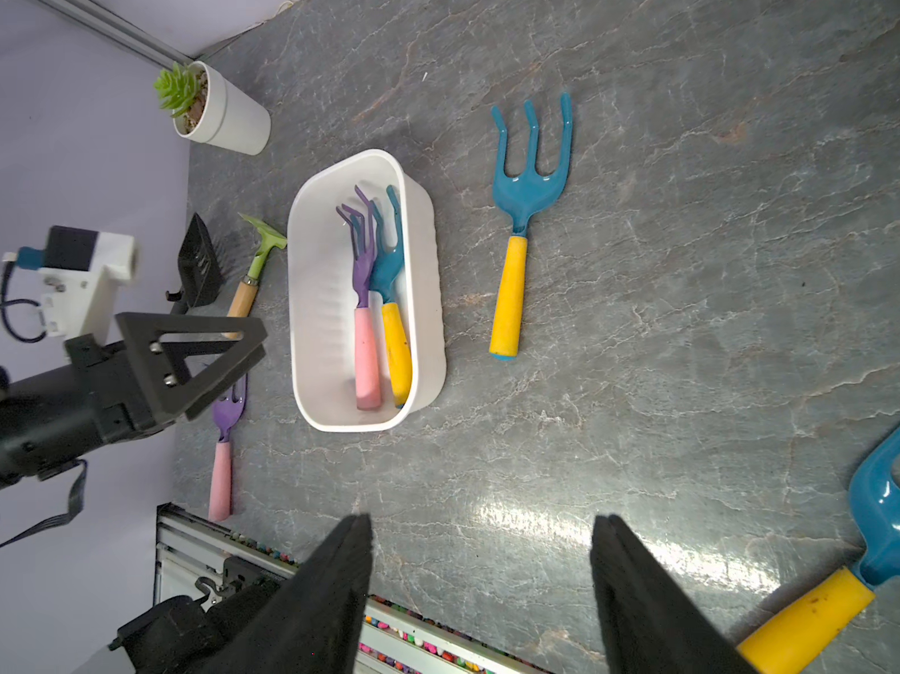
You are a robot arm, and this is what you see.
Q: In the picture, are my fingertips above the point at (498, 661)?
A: Yes.
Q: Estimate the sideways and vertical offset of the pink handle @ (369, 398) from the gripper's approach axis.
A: Go 11.3cm to the left and 15.6cm down.
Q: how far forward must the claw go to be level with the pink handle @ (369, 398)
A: It's 26.0cm.
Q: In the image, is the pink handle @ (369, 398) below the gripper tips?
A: No.
